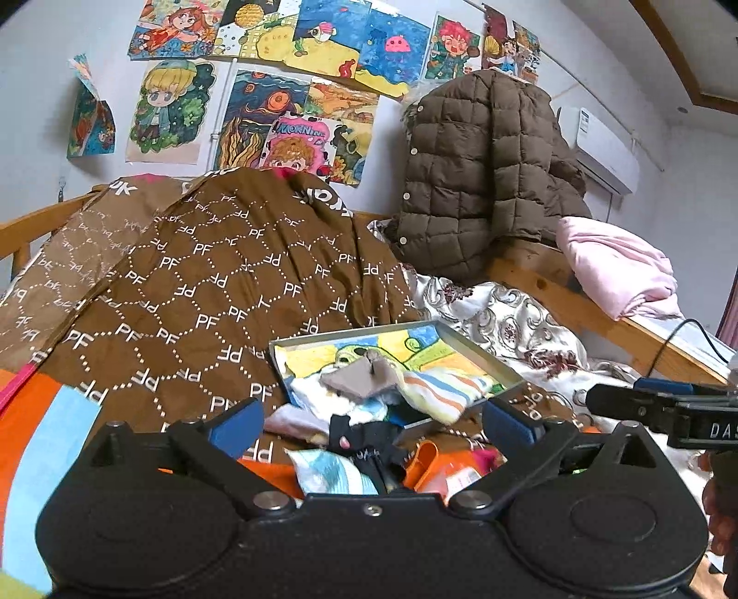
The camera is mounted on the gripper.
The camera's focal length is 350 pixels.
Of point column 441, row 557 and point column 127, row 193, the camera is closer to point column 441, row 557.
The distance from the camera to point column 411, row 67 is 1.033 m.
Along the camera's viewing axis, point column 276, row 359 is 0.509 m out.
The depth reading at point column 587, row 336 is 0.613 m.
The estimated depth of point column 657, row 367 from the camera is 0.467 m.
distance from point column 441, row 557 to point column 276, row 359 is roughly 0.493 m
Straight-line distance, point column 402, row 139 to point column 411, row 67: 0.298 m.
